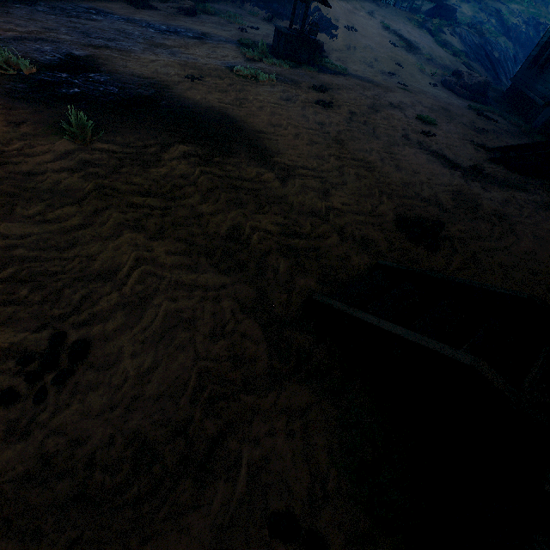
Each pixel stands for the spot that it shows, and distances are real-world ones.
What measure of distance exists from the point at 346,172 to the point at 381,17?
79.3ft

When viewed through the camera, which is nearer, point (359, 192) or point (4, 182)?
point (4, 182)

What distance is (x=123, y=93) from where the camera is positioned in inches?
213

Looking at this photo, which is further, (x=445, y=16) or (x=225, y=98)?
(x=445, y=16)

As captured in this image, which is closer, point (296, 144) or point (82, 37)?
point (296, 144)

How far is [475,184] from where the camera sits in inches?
241

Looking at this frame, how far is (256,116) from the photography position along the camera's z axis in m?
6.16

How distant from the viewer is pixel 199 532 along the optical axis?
1.61m

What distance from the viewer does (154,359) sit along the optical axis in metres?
2.19

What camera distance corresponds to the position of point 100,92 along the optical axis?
5203 millimetres

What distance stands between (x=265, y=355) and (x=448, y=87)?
1989 centimetres

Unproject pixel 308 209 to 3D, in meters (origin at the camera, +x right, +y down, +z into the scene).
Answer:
(0.51, -0.99, 4.14)

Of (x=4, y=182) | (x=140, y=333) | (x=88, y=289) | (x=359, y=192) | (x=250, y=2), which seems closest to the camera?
(x=140, y=333)

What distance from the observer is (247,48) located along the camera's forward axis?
10.8m

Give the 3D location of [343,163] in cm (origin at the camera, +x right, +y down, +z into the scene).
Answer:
(137, -222, 550)

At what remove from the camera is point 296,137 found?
19.3ft

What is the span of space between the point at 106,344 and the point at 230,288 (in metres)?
1.17

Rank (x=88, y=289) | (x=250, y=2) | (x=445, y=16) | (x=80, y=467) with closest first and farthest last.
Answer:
(x=80, y=467) → (x=88, y=289) → (x=250, y=2) → (x=445, y=16)

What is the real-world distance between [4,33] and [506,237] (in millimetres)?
11065

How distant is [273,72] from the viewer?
8.88 metres

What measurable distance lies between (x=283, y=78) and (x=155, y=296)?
8.92m

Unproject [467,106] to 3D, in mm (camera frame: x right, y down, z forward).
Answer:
(9183, -8033, 13148)

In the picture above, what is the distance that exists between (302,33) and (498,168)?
28.1 ft
